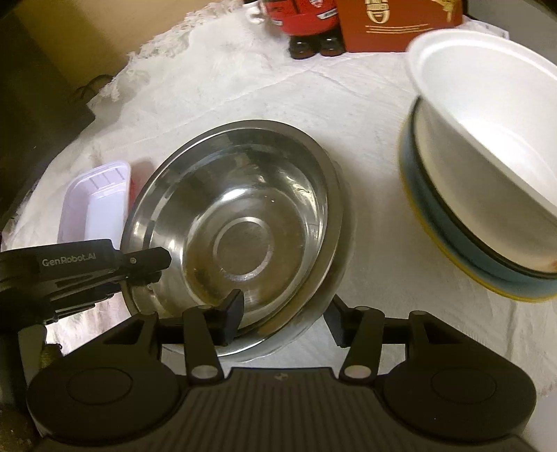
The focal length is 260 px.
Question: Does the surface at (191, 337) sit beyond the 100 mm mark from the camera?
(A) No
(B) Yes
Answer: A

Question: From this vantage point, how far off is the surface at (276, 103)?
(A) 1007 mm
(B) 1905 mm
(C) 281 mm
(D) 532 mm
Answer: C

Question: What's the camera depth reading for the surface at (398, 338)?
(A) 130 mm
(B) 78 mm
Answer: B

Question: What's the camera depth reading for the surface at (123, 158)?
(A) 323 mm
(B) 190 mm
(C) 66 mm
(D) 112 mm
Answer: A

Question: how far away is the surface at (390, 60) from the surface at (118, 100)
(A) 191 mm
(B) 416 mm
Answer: B

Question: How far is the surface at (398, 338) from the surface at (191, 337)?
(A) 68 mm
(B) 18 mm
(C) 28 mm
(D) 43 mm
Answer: A

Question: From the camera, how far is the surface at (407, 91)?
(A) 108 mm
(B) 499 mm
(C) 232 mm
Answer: C

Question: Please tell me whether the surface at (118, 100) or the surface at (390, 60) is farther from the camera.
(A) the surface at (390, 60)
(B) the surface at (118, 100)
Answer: B

